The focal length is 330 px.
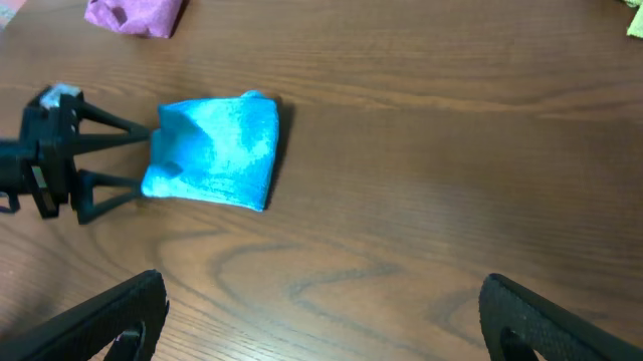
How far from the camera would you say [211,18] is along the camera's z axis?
1.801 ft

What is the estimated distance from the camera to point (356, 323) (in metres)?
0.30

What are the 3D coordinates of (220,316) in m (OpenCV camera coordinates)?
(-0.101, 0.142, 0.335)

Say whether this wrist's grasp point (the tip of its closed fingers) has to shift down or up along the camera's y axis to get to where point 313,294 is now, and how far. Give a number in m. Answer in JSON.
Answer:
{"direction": "down", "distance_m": 0.078}

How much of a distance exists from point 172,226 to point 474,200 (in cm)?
34.2

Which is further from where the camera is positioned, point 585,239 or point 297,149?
point 297,149

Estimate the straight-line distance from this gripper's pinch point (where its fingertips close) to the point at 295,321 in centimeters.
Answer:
24.2

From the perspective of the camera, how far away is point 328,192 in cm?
35.9

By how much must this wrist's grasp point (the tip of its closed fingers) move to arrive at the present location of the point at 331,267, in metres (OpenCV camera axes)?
(0.013, 0.053, 0.230)

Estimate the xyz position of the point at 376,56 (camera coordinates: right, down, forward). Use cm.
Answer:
(7.4, -15.8, 42.0)

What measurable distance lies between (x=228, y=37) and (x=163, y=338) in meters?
0.43

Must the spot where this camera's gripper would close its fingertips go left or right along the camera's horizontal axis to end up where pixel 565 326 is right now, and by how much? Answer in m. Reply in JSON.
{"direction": "right", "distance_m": 0.050}

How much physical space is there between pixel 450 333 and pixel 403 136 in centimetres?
19.9

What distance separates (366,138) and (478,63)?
0.16 m

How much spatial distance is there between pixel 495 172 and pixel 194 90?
1.368 feet

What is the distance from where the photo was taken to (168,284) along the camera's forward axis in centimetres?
36.7

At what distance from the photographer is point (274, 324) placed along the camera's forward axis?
317 mm

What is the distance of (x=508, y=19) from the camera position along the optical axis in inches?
15.31

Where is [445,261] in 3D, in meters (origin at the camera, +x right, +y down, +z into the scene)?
(0.117, 0.076, 0.299)

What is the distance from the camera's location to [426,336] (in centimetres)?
27.8

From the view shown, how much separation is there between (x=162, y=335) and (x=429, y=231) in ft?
0.98

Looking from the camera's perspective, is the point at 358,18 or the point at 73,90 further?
the point at 358,18

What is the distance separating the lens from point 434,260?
0.30 meters

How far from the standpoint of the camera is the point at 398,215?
32.8cm

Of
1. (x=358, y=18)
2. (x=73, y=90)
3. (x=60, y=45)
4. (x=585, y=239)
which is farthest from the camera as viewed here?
(x=60, y=45)

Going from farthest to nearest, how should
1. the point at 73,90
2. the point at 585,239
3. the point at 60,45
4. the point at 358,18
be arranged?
the point at 60,45 > the point at 358,18 > the point at 73,90 > the point at 585,239

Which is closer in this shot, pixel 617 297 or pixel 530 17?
pixel 617 297
